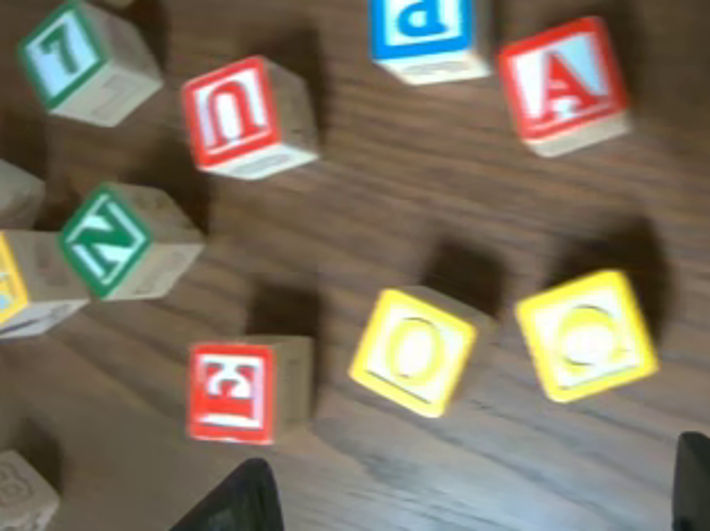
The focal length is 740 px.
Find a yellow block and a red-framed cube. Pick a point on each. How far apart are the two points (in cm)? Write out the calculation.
Yellow block: pixel (581, 321), depth ~ 20.1 cm
Red-framed cube: pixel (561, 64), depth ~ 20.5 cm
Offset in the image plane ~ 7.1 cm
Depth offset = 20.5 - 20.1 = 0.4 cm
Total distance = sqrt(offset in the image plane**2 + depth offset**2) = sqrt(7.1**2 + 0.4**2) = 7.1 cm
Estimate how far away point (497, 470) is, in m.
0.236
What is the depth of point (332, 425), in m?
0.252
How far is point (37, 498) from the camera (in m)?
0.274
